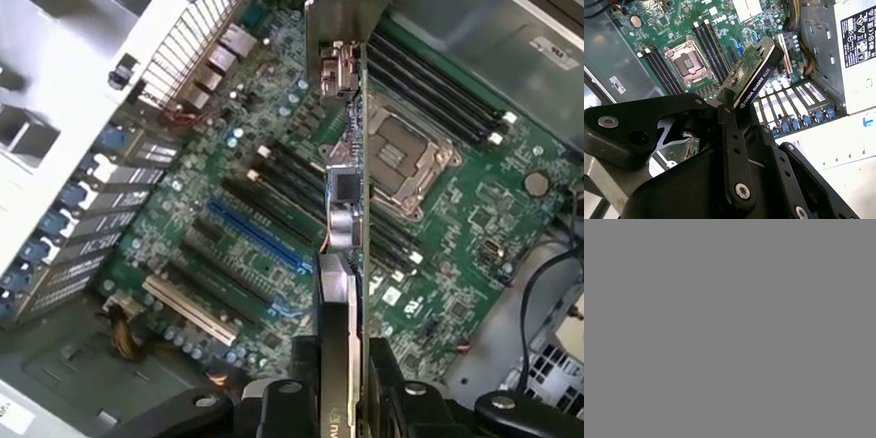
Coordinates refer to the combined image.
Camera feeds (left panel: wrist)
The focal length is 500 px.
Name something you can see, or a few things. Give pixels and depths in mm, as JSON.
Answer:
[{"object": "gpu", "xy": [344, 206], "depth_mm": 171}, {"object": "motherboard", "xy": [470, 219], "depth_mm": 411}]

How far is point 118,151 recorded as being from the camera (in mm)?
302

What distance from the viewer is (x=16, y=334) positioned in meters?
0.32

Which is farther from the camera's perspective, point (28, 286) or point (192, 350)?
point (192, 350)

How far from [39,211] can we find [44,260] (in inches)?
2.16

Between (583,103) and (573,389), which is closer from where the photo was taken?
(583,103)

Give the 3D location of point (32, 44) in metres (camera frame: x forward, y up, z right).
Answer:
(0.421, 0.149, -0.220)

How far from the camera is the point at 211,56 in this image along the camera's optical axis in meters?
0.38

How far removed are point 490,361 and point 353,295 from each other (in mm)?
323

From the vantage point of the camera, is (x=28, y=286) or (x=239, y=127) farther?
(x=239, y=127)

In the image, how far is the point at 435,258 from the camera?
413 millimetres

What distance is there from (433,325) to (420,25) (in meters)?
0.24

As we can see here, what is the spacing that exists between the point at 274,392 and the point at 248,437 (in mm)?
11

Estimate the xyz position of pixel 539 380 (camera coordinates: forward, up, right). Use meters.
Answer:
(0.410, -0.132, 0.204)

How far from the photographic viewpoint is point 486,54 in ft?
1.16

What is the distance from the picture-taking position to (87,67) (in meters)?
0.42

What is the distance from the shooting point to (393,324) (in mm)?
418

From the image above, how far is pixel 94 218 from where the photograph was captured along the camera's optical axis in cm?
33.0
